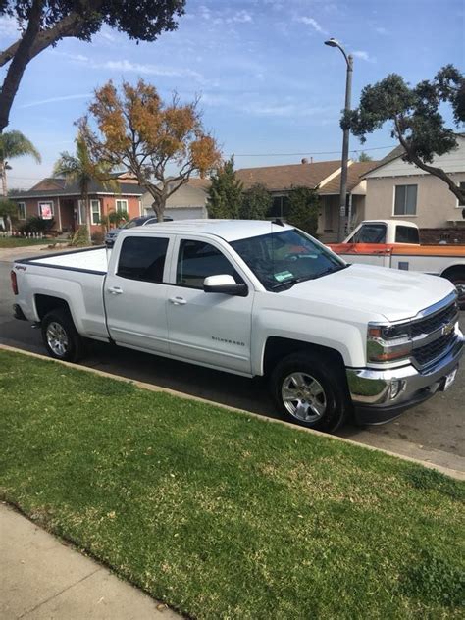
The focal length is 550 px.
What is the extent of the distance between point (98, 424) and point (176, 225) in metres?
2.35

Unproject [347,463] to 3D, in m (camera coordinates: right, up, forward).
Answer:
(0.79, -1.06, 3.82)

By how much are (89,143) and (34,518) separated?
29.6 m

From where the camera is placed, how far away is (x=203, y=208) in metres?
35.8

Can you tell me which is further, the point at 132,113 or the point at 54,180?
the point at 54,180

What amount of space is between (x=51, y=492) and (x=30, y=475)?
314mm

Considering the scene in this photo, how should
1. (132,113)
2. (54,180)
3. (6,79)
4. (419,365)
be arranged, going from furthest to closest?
(54,180), (132,113), (6,79), (419,365)

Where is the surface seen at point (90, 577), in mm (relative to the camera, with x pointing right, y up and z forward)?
(-697, -1314, 2727)

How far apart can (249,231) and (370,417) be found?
2.25 metres

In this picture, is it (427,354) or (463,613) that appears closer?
(463,613)

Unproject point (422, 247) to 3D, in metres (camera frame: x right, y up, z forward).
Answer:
(3.39, 1.11, 9.90)

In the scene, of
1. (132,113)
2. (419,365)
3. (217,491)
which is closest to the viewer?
(217,491)

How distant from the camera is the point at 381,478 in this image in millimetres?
3615

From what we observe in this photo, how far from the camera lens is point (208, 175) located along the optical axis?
31047 millimetres

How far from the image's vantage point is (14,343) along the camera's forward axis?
27.0 feet

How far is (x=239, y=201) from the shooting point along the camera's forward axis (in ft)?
99.4

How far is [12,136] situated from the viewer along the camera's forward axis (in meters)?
41.9

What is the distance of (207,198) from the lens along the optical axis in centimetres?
3222

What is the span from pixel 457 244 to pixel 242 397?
23.3 ft

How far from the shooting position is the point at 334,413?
14.8 feet

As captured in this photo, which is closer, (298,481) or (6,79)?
(298,481)

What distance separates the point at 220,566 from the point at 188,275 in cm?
321

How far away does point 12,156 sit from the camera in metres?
42.8
